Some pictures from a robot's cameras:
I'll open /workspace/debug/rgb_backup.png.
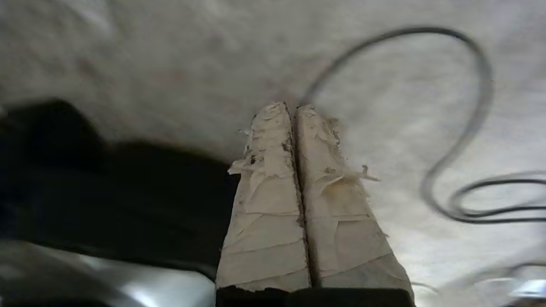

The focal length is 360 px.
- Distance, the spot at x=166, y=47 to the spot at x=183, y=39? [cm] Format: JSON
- {"value_cm": 2.4}
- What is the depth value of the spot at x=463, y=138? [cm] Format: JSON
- {"value_cm": 52.4}
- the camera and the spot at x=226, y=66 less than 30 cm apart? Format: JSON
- {"value": false}
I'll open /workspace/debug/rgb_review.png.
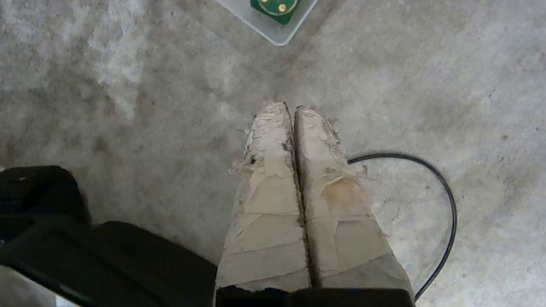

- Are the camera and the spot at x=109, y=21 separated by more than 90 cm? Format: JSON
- {"value": false}
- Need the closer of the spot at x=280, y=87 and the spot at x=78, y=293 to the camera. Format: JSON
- {"value": "spot at x=78, y=293"}
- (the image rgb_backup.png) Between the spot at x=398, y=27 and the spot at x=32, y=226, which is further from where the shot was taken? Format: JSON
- {"value": "spot at x=398, y=27"}
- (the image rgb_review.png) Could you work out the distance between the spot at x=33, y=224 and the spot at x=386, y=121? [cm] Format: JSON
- {"value_cm": 40.9}
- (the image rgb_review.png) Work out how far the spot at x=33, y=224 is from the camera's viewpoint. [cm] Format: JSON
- {"value_cm": 31.4}
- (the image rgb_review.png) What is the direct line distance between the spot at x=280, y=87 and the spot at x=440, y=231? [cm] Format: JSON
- {"value_cm": 30.9}
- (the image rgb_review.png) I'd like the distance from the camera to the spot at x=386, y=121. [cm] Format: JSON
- {"value_cm": 47.5}
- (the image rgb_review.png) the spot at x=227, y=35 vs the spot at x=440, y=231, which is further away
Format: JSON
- {"value": "spot at x=440, y=231"}
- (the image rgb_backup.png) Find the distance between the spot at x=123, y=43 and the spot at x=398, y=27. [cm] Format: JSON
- {"value_cm": 32.0}
